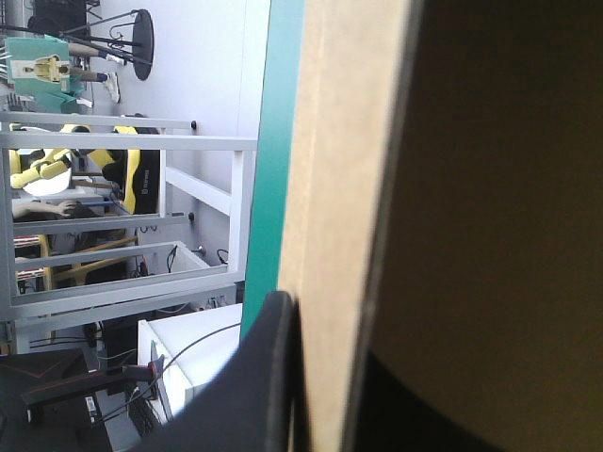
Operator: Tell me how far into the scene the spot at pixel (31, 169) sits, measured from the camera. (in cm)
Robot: I'd estimate 369.8 cm.
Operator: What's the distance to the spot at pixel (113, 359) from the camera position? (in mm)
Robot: Around 2326 mm.
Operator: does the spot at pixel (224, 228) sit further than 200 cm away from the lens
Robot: Yes
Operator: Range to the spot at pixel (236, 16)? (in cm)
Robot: It's roughly 257.9 cm from the lens.
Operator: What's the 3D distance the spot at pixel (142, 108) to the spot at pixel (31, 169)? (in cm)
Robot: I get 97.5 cm.
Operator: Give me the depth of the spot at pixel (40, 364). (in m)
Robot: Approximately 1.782 m.
